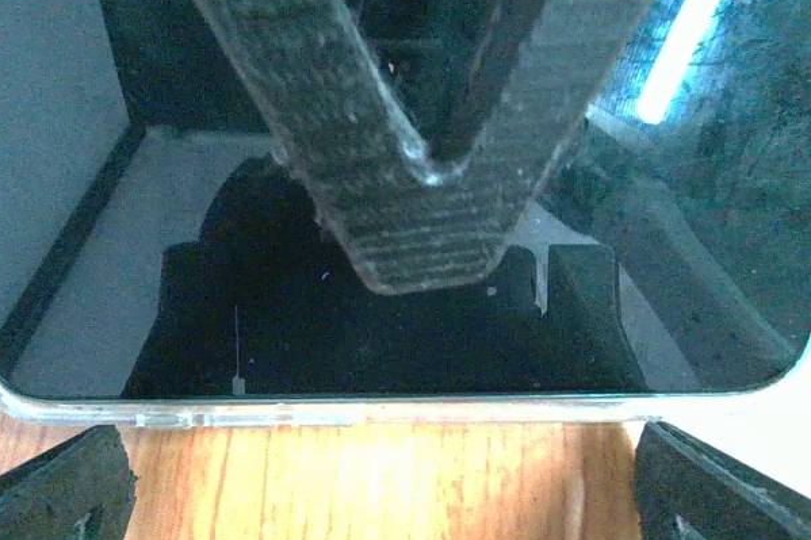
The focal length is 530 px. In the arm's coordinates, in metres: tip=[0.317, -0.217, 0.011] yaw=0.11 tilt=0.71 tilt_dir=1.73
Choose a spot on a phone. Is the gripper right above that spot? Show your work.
Phone: pixel (156, 280)
Where the gripper would land: (381, 457)
Offset right in the image: about -0.038 m
Offset up in the image: about 0.029 m
Image right, in the arm's axes = (cos(yaw), sin(yaw)) = (cos(0.11), sin(0.11)) = (0.994, 0.110)
Image up, in the arm's axes = (-sin(yaw), cos(yaw)) = (-0.110, 0.994)
Move = offset right * image right + offset up * image up = -0.038 * (0.994, 0.110) + 0.029 * (-0.110, 0.994) = (-0.041, 0.025) m
Target = tip + move = (0.317, -0.217) + (-0.041, 0.025) = (0.276, -0.192) m
Length of the move = sqrt((-0.041)^2 + 0.025^2) = 0.048 m
Lined up (within 0.02 m)? 0.048 >= 0.02, so no
